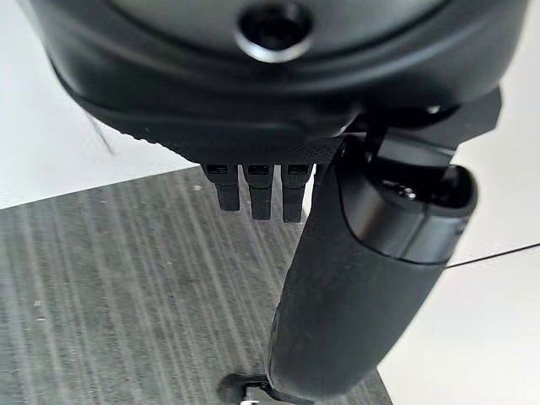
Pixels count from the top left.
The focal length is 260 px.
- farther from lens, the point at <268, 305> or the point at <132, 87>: The point at <268, 305>.
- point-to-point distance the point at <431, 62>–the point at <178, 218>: 22.7 inches.
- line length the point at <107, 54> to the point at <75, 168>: 22.4 inches.
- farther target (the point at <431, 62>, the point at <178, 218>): The point at <178, 218>.
